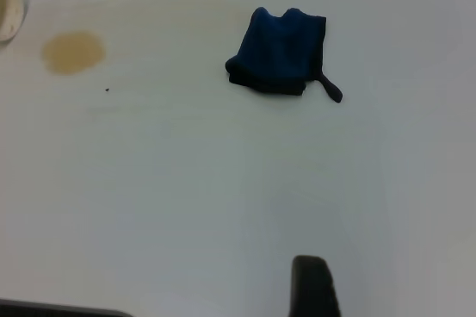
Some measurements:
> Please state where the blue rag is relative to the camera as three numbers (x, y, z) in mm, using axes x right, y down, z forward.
(66, -105, 603)
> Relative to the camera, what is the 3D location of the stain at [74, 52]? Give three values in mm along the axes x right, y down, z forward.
(-175, -116, 626)
